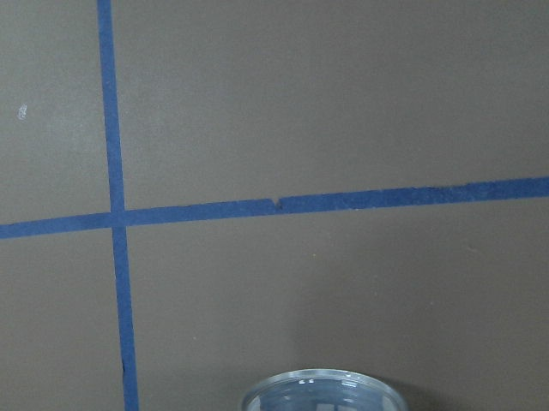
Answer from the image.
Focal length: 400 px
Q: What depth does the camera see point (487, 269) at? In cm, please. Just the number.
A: 20.4
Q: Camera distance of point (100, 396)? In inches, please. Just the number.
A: 10.0
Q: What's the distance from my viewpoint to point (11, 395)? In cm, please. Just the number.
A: 27.0
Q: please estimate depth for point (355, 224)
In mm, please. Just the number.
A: 219
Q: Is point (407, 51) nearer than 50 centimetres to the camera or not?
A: Yes
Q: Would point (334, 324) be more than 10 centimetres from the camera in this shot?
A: Yes
